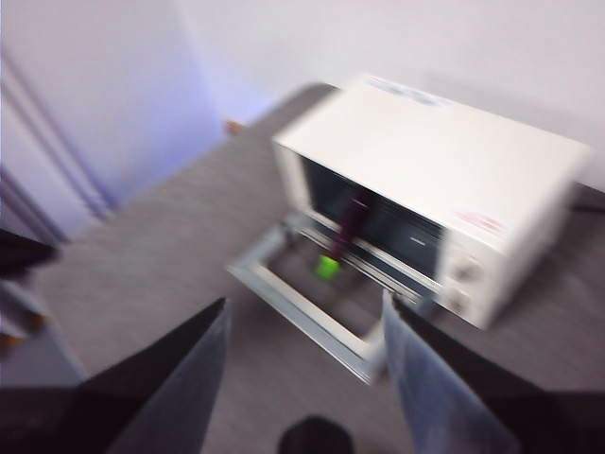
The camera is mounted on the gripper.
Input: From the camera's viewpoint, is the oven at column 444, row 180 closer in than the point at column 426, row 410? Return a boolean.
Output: false
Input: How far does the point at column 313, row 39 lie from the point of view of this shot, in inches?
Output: ~38.1 inches
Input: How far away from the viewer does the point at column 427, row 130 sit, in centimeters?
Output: ~57.8 centimeters
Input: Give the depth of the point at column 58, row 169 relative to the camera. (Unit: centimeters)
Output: ~137.9 centimeters
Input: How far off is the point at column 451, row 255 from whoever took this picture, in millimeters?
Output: ~500 millimeters
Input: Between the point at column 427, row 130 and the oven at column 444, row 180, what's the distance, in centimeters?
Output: ~9.7 centimeters
